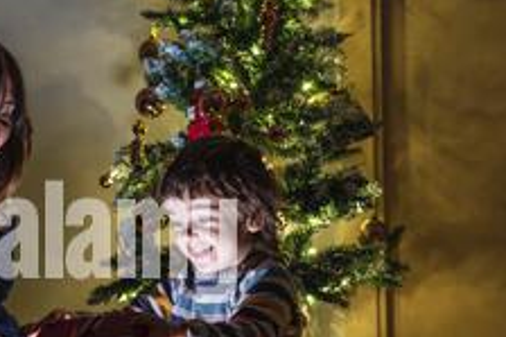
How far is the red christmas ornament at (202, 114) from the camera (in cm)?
243.5
